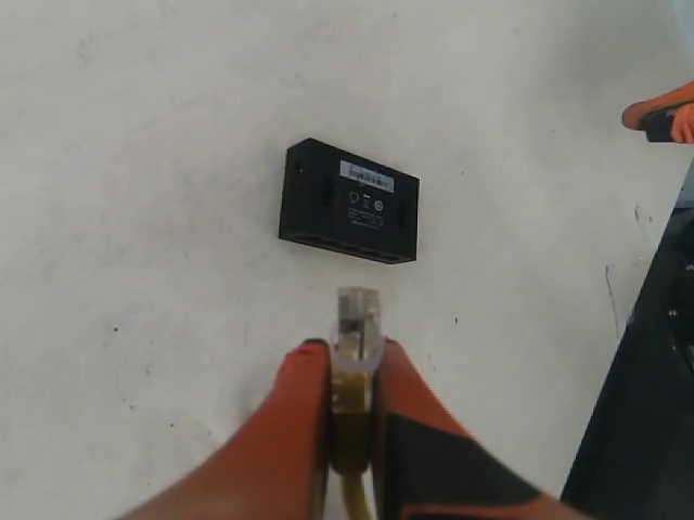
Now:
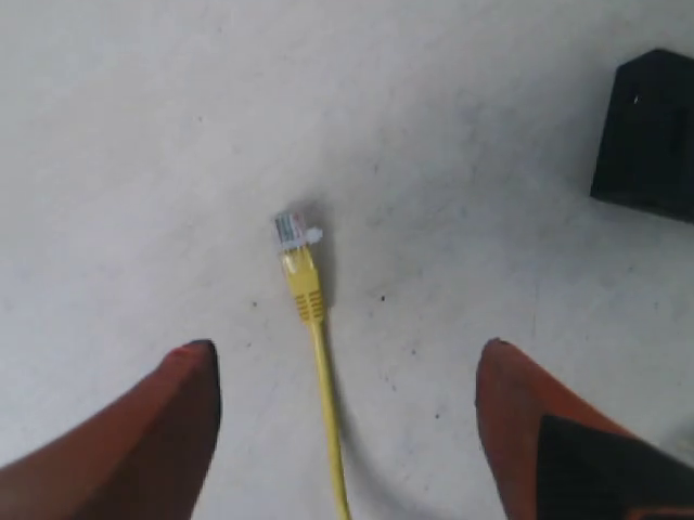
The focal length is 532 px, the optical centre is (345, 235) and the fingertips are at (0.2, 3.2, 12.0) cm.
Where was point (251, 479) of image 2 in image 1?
out of view
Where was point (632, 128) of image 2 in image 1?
[300, 189]
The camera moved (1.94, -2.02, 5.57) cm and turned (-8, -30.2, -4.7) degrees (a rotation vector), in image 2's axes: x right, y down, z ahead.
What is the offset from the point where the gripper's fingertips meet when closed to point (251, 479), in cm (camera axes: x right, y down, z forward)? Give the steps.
Match in image 1: out of view, so can't triangulate
Depth by eye ≈ 19.3 cm
Right of the camera = (x - centre x) * depth / focal length = (251 - 345) * 19.3 / 532 = -3.4 cm
Down from the camera = (y - centre y) * depth / focal length = (479 - 235) * 19.3 / 532 = 8.9 cm
From the fingertips = (right, down, depth) - fingertips = (-3.4, 8.9, 19.3) - (0.2, 3.2, 12.0) = (-3.6, 5.7, 7.3) cm
Would the fingertips close on that exact spot? no
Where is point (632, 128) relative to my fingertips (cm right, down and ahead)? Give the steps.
Match in image 1: (300, 189)
Lens distortion: small, but the parallax is too slight for a reliable depth
Depth by eye ≈ 19.9 cm
Right of the camera = (x - centre x) * depth / focal length = (632 - 345) * 19.9 / 532 = 10.7 cm
Down from the camera = (y - centre y) * depth / focal length = (128 - 235) * 19.9 / 532 = -4.0 cm
From the fingertips = (right, down, depth) - fingertips = (10.7, -4.0, 19.9) - (0.2, 3.2, 12.0) = (10.5, -7.2, 7.9) cm
Would the fingertips close on that exact spot? no
